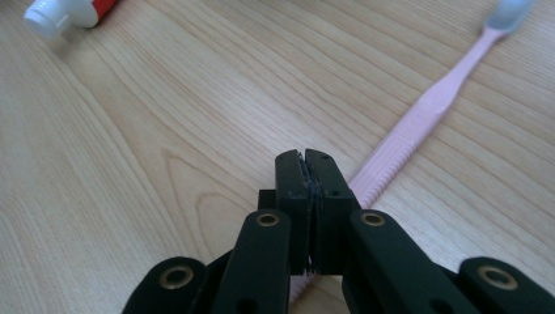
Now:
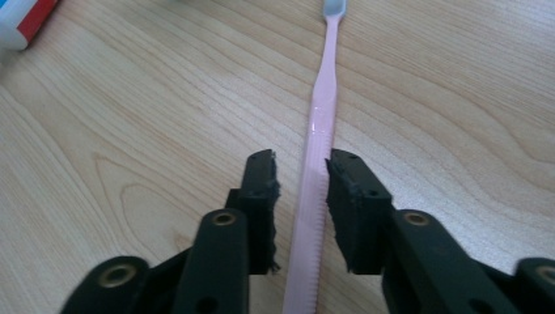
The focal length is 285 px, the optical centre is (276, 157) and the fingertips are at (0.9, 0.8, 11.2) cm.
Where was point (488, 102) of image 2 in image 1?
out of view
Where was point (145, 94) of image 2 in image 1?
[230, 90]
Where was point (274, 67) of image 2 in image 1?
[390, 75]
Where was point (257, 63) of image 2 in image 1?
[368, 68]
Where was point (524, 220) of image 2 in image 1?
out of view
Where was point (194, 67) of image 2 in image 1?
[290, 65]
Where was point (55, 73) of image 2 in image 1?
[125, 56]
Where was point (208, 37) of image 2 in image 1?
[306, 33]
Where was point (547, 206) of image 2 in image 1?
out of view
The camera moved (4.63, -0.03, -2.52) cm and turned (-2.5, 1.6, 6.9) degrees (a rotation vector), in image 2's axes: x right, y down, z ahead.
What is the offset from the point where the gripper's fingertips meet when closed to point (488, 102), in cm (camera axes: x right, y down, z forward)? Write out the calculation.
In image 1: out of view, so can't triangulate
Estimated depth ≈ 13.1 cm
Right of the camera ≈ 9.9 cm
Down from the camera ≈ -2.6 cm
Offset = (right, down, depth) - fingertips = (9.9, -2.6, 13.1) - (0.9, 0.8, 11.2) = (9.0, -3.4, 1.9) cm
Between the fingers? no
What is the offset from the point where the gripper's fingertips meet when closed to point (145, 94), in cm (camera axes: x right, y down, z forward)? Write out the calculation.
In image 1: (230, 90)
Lens distortion: small
Without the rotation = (230, 90) rotated by (2.5, -1.6, -6.9) degrees = (213, 83)
Disparity in x = 213 - 145 = 68 px
Pixels from centre = 213 - 276 = -63 px
Depth = (focal length * move right - pixels from centre * move ahead) / disparity = (285 * 4.63 - (-63) * (-2.52)) / 68 = (1319.55 - 158.76) / 68 = 1160.79 / 68 = 17.1 cm
Right of the camera = (x - centre x) * depth / focal length = (145 - 276) * 17.1 / 285 = -7.9 cm
Down from the camera = (y - centre y) * depth / focal length = (94 - 157) * 17.1 / 285 = -3.8 cm
Offset = (right, down, depth) - fingertips = (-7.9, -3.8, 17.1) - (0.9, 0.8, 11.2) = (-8.8, -4.6, 5.9) cm
Between the fingers? no
